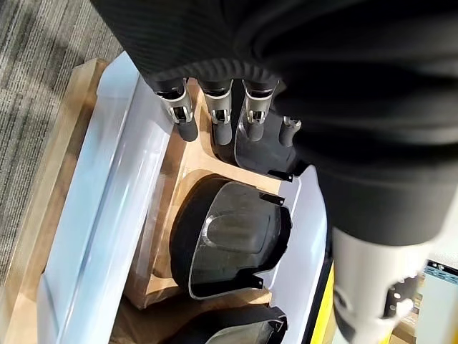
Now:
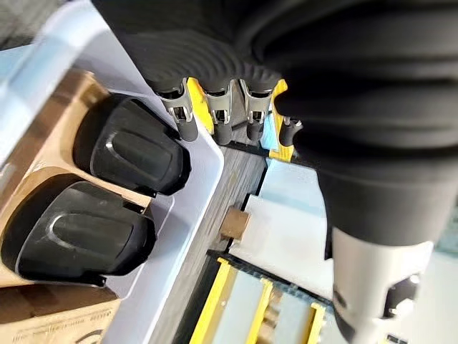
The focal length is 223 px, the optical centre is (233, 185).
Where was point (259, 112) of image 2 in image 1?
on the gripper
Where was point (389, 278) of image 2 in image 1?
on the gripper
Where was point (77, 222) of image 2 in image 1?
[225, 223]
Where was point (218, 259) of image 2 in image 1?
hidden
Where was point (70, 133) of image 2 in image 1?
[206, 127]
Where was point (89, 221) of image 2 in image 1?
[234, 220]
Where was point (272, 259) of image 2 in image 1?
hidden
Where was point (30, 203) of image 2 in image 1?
[187, 213]
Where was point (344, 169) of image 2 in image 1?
on the gripper
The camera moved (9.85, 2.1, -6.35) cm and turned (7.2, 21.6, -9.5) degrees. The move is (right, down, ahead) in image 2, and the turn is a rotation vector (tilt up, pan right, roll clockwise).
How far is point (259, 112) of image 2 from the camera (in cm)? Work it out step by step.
Same point in image 1: it moves with the camera, so can't triangulate
Estimated depth ≈ 15.2 cm
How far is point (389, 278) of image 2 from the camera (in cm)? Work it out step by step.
Same point in image 1: it moves with the camera, so can't triangulate
Estimated depth ≈ 6.1 cm
